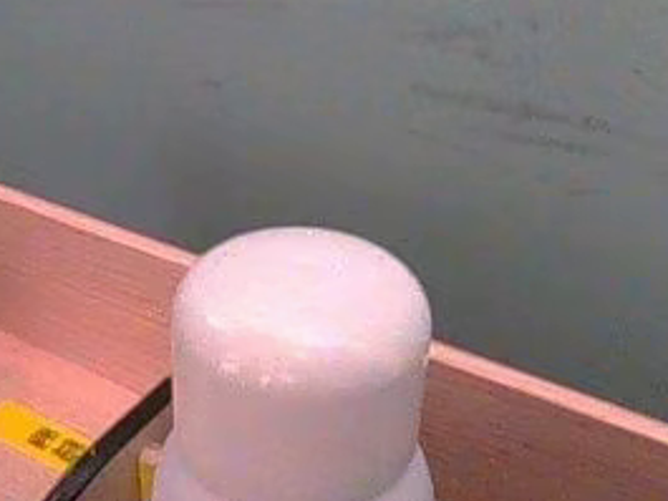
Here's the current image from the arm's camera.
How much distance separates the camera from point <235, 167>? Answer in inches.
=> 13.6
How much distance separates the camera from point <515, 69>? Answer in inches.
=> 10.9
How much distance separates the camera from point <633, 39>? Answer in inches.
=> 10.1
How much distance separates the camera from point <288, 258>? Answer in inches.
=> 4.9
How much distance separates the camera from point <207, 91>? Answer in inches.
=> 13.3
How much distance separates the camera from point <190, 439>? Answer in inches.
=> 4.9
